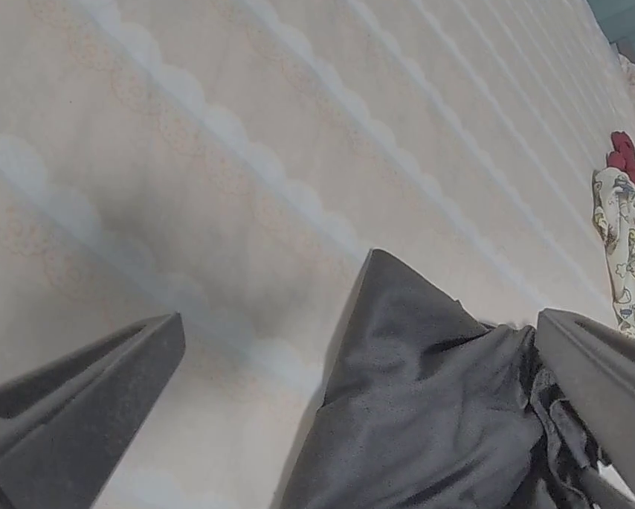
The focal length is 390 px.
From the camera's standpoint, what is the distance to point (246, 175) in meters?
0.192

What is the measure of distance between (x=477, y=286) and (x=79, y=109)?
0.961ft

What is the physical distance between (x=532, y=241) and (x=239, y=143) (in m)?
0.320

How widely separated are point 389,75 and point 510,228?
19.1 cm

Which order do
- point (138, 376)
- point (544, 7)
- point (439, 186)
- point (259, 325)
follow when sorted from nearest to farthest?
1. point (138, 376)
2. point (259, 325)
3. point (439, 186)
4. point (544, 7)

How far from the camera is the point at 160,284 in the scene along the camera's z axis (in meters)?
0.166

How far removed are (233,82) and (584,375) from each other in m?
0.193

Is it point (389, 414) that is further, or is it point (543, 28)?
point (543, 28)

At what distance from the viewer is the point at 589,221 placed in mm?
493

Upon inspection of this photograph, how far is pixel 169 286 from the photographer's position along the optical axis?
168 mm

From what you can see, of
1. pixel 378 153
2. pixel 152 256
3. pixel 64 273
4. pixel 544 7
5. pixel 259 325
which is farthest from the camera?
pixel 544 7

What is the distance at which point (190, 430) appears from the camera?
0.168 meters

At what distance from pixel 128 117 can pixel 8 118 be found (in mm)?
51

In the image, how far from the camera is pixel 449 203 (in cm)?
29.1

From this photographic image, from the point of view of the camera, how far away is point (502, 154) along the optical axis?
13.84 inches

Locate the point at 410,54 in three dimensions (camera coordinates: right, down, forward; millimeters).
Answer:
(75, -159, 278)

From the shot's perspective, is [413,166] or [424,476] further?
[413,166]

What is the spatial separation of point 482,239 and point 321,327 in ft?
0.582

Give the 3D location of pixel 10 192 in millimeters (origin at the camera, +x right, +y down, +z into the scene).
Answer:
(-120, -16, 130)

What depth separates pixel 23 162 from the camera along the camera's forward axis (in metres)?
0.132

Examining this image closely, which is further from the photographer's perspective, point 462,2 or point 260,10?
point 462,2

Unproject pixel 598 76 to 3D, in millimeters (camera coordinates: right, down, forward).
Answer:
(700, -397, 733)

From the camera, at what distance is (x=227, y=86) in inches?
7.33
